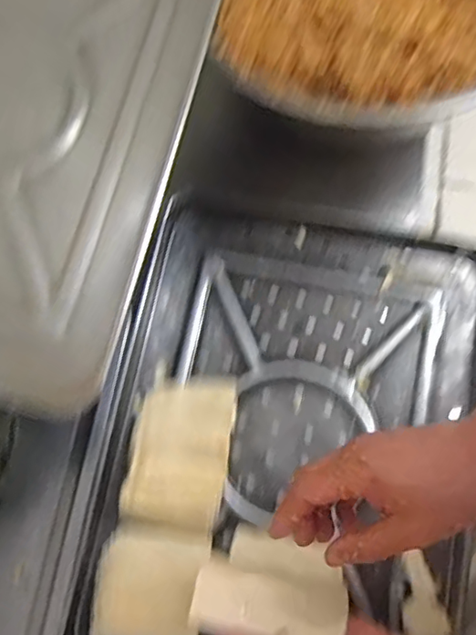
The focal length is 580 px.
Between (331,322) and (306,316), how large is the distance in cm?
3.1

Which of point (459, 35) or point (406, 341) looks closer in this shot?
point (406, 341)

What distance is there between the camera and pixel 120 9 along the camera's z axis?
650 mm

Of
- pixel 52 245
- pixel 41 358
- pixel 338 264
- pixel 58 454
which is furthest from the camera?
pixel 338 264

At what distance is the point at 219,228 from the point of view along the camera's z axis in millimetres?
757

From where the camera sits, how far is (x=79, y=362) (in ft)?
1.632

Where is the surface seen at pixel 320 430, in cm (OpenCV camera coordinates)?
(9.7, 13.7, 67.0)

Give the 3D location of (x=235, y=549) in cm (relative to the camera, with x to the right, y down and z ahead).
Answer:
(-0.2, 25.7, 59.9)

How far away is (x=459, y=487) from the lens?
36.5cm

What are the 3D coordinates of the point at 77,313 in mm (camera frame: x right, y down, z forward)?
(-144, 1, 524)

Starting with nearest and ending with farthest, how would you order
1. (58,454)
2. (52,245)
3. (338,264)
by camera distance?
(52,245) → (58,454) → (338,264)

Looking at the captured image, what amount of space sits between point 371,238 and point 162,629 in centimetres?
52.1

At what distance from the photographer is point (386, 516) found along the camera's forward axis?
1.237ft

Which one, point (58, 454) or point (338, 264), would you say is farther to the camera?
point (338, 264)

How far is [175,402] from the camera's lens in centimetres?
65.9

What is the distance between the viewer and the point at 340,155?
0.786 metres

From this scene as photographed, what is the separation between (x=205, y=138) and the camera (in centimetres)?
76.5

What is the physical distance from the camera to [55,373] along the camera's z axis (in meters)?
0.485

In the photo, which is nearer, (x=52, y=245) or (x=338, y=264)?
(x=52, y=245)

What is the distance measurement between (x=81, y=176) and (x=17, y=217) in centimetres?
7.3

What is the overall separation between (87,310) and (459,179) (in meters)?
1.434

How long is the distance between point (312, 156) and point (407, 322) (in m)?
0.245

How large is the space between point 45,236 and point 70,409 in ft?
0.581
